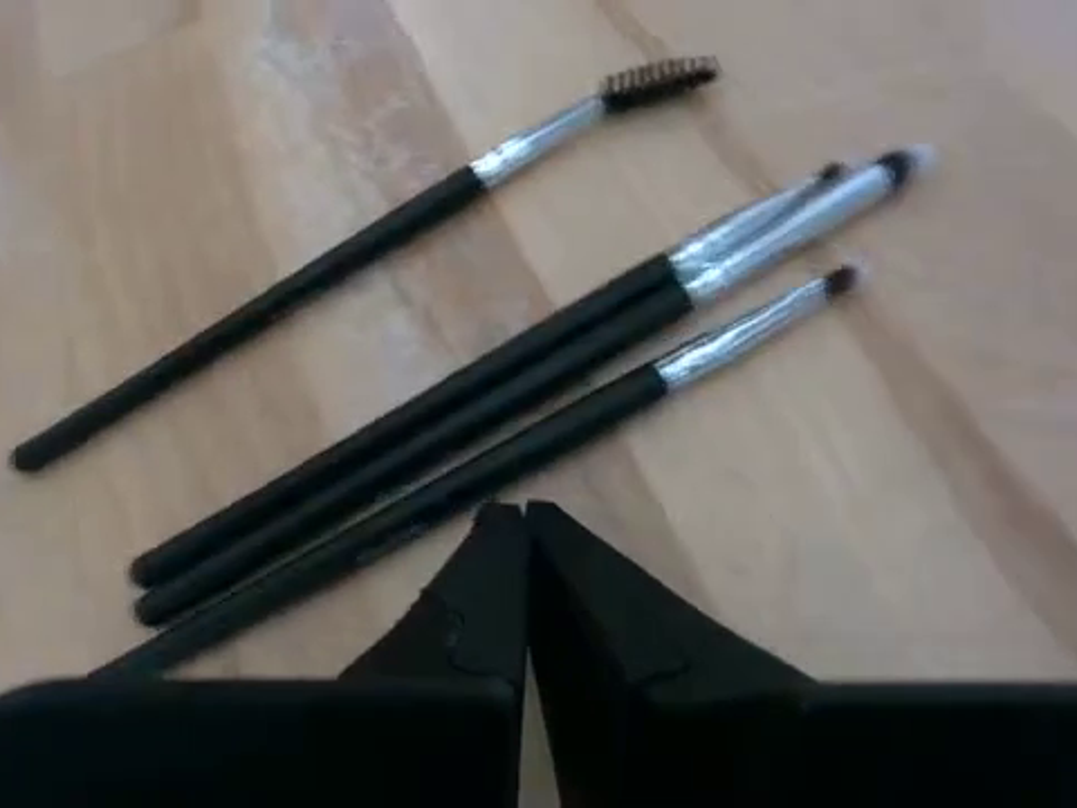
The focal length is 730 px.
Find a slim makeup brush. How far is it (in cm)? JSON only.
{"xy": [638, 88], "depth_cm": 14.1}
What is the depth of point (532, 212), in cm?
13.6
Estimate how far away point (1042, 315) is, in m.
0.111
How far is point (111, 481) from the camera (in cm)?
12.6
